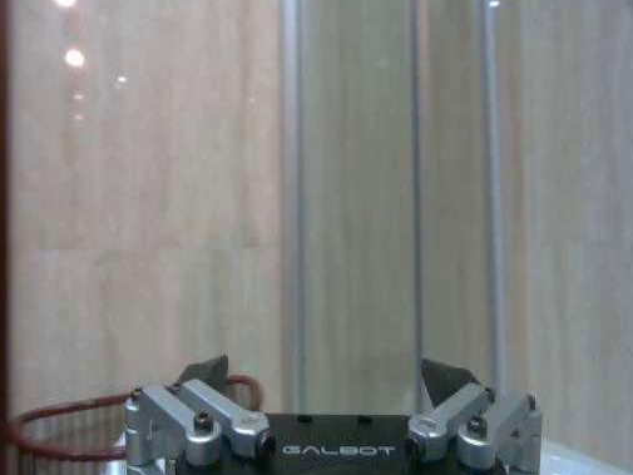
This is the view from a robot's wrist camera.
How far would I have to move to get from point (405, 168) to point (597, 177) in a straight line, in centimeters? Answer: ~80.7 centimeters
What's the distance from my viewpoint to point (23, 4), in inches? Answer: ~26.9 inches
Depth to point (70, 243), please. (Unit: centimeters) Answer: ~70.7 centimeters
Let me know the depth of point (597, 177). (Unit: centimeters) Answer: ~111.1 centimeters
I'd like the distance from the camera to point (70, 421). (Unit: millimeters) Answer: ~689 millimeters
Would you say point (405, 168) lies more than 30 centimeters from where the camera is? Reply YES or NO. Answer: YES
